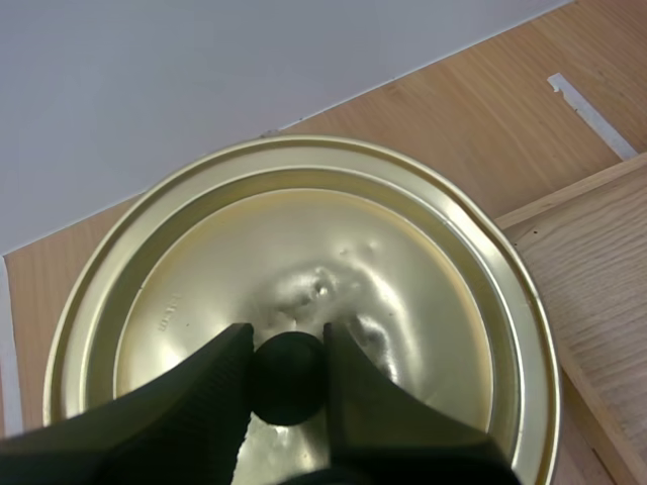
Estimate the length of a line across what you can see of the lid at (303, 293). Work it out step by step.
Physical size ≈ 16.0 cm
Endpoints: (86, 267), (547, 324)
Size in pixels = √((547 - 86)² + (324 - 267)²) = 465 px
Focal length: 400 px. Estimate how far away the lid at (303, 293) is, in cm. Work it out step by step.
Depth = focal length · physical size / size in pixels = 400 · 16.0 / 465 = 13.8 cm
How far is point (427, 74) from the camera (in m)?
0.317
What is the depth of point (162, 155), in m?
0.306
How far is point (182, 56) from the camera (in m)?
0.341
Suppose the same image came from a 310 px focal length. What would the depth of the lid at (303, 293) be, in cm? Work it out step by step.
Depth = focal length · physical size / size in pixels = 310 · 16.0 / 465 = 10.7 cm
